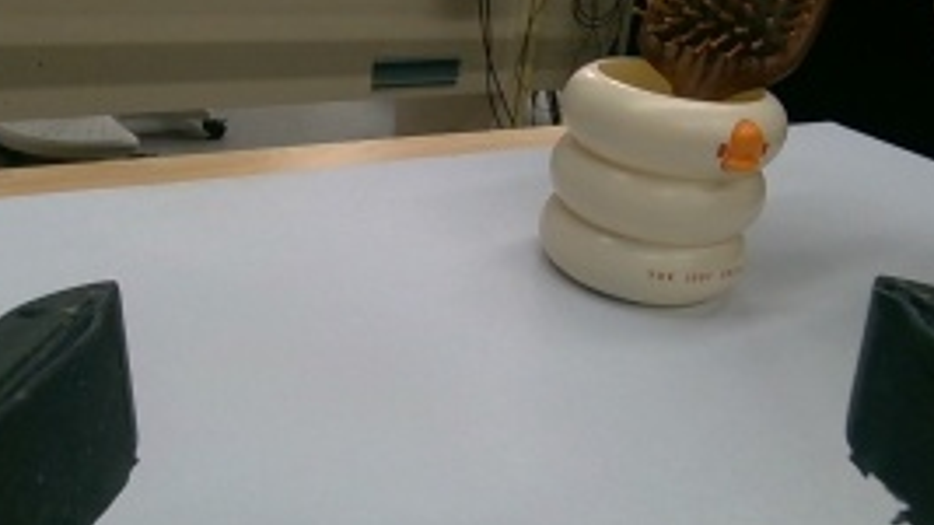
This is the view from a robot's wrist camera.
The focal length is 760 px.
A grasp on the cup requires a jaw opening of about 3.9 in.
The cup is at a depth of 13.1 in.
